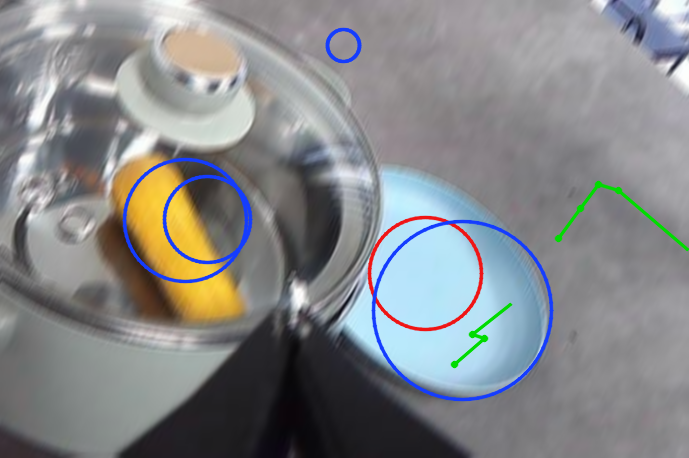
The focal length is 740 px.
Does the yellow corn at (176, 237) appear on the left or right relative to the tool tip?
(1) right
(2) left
2
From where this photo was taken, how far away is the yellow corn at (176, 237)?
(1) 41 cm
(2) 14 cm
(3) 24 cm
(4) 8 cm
1
